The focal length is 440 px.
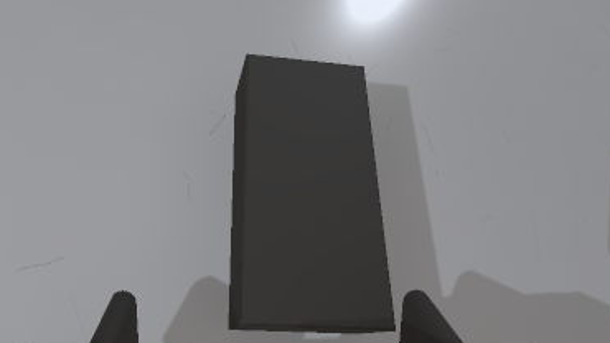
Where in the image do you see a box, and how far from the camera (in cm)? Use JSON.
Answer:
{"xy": [305, 202], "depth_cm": 14.9}

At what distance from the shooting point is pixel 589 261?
21.3cm

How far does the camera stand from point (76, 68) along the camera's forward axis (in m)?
0.175

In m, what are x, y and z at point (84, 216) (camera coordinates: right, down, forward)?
(-0.082, 0.017, 0.156)

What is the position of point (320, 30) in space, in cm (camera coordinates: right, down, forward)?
(0.6, -7.0, 22.0)

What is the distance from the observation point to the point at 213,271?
164 mm

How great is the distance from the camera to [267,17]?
0.702ft

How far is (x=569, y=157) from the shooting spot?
0.232m

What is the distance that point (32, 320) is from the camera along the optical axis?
14.0cm

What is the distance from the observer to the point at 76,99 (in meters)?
0.171

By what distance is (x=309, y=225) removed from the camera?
147 mm
